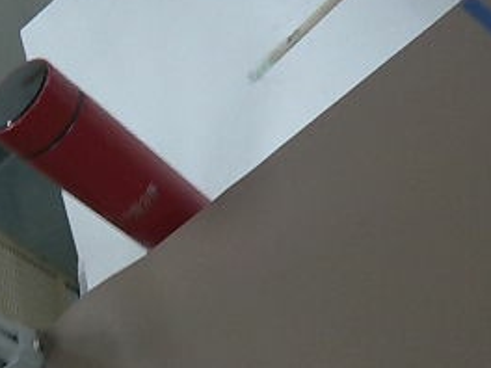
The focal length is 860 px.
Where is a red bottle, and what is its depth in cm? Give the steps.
Position in the image: (90, 158)
Edges: (1, 84), (175, 229)
Apparent size = sqrt((175 - 1)^2 + (229 - 84)^2) = 226 px
True size: about 15.6 cm
Distance from the camera = focal length * true size / apparent size = 860 * 15.6 / 226 = 59.4 cm
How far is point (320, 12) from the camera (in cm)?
84.4
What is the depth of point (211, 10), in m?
0.974
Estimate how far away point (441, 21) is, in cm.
58.6
